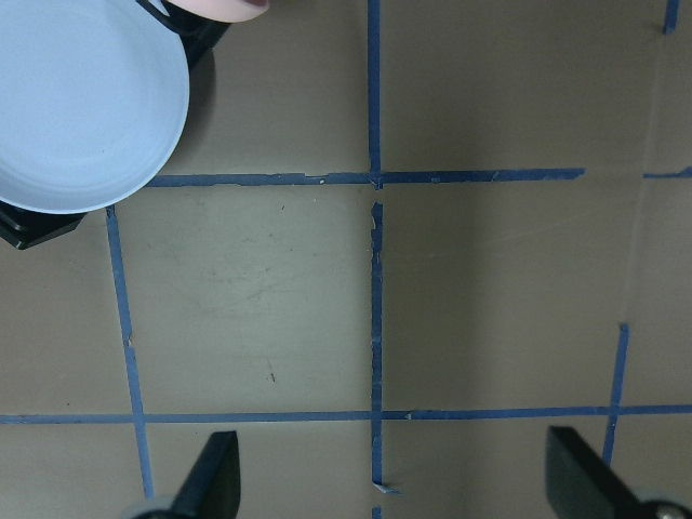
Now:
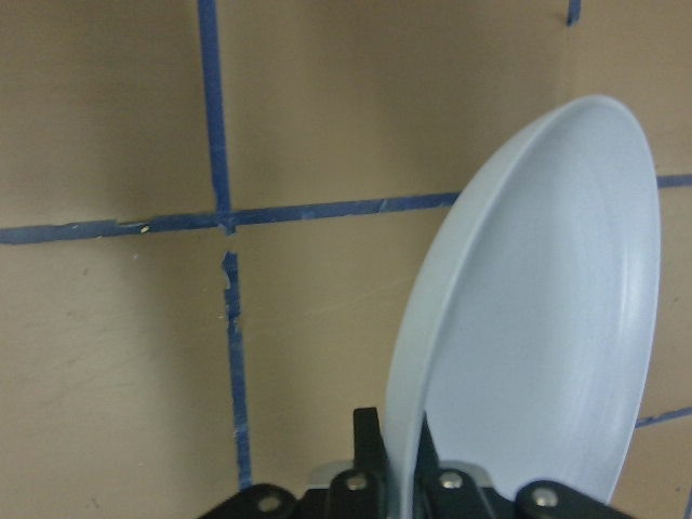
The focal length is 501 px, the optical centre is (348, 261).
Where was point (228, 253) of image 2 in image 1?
[376, 203]
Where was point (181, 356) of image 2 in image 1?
[337, 276]
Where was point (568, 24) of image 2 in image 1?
[663, 33]
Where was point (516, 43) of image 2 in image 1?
[614, 47]
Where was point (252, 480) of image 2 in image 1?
[381, 384]
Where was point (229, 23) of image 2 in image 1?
[390, 41]
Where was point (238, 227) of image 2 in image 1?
[384, 185]
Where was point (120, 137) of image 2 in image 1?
[314, 118]
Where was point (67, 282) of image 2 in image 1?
[271, 214]
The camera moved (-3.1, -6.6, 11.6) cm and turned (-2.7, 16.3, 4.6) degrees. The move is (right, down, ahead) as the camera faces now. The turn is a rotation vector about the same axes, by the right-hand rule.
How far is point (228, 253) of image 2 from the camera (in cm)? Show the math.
In image 1: (376, 203)
Lens distortion: small
Without the rotation = (376, 203) rotated by (2.7, -16.3, -4.6) degrees = (225, 181)
Disparity in y = 181 − 253 = -72 px
Pixels from centre = 181 − 261 = -80 px
Depth = (focal length × move down − pixels from centre × move ahead) ÷ disparity = (501 × (-6.6) − (-80) × 11.6) ÷ (-72) = (-3306.6 − (-928)) ÷ (-72) = -2378.6 ÷ (-72) = 33.0 cm
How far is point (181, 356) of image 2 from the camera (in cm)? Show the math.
In image 1: (337, 276)
Lens distortion: small
Without the rotation = (337, 276) rotated by (2.7, -16.3, -4.6) degrees = (190, 259)
Disparity in y = 259 − 356 = -97 px
Pixels from centre = 259 − 261 = -2 px
Depth = (focal length × move down − pixels from centre × move ahead) ÷ disparity = (501 × (-6.6) − (-2) × 11.6) ÷ (-97) = (-3306.6 − (-23.2)) ÷ (-97) = -3283.4 ÷ (-97) = 33.8 cm
